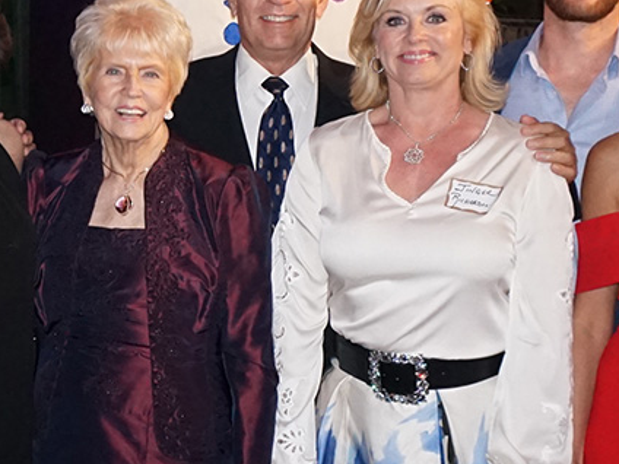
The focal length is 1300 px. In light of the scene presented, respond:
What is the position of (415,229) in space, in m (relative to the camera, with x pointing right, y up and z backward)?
(0.19, 0.00, -2.52)

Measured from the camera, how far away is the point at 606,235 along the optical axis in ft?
8.86

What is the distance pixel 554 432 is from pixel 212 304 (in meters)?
0.68

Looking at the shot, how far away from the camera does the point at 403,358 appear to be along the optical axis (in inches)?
99.5

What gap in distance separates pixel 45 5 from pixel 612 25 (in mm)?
2780

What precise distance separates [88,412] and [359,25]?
960 mm

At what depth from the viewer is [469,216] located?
252 centimetres

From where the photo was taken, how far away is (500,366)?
2.55 m

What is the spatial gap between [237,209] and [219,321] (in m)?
0.22

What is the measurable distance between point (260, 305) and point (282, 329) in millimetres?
75

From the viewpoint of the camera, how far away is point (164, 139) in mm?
2616

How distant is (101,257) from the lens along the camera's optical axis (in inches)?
99.2

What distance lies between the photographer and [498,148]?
2574mm

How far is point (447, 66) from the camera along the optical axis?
261 centimetres

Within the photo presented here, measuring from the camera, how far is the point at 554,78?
11.6 ft

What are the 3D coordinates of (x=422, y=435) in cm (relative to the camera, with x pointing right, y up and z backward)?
(21, -39, -253)

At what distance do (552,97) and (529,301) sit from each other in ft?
3.57

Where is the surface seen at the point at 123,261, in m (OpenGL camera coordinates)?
(-0.36, -0.06, -2.51)
